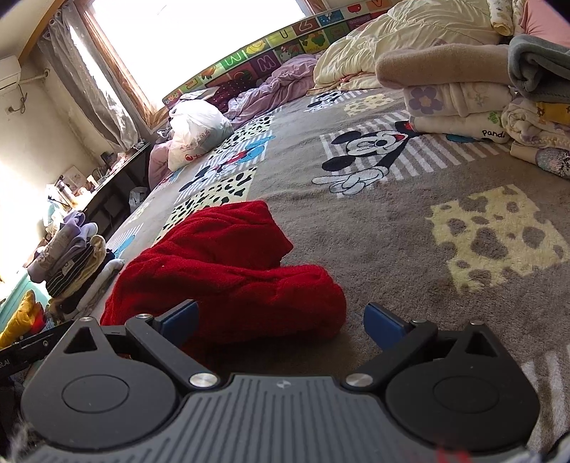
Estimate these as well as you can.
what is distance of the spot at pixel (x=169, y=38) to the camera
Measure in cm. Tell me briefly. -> The camera is separated from the spot at pixel (x=169, y=38) by 135.2 cm.
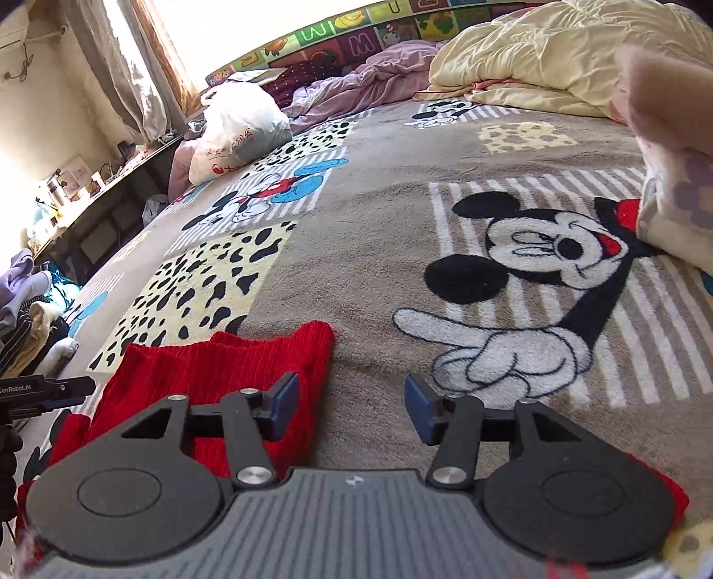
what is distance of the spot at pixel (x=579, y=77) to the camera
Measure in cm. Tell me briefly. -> The camera is separated from the spot at pixel (x=579, y=77) by 37.7 cm.
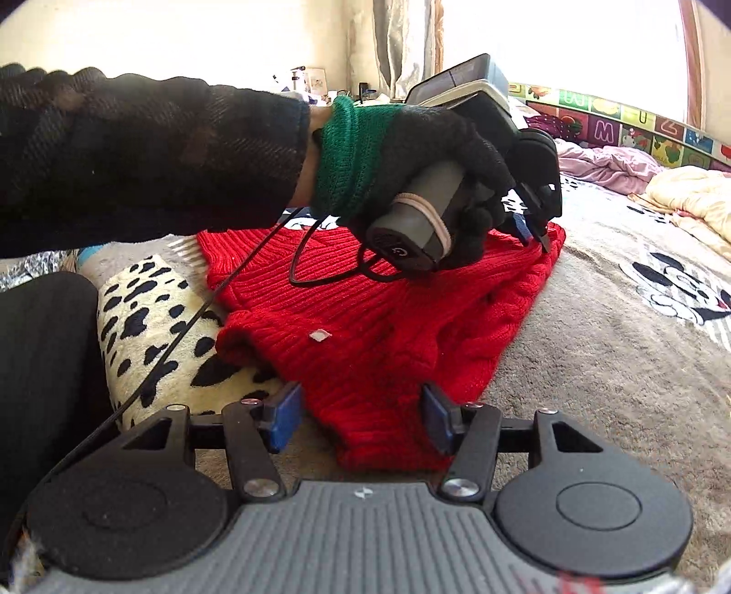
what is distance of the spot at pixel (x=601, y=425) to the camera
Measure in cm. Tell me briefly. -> The camera is separated from the spot at pixel (x=601, y=425) by 15.1 cm.
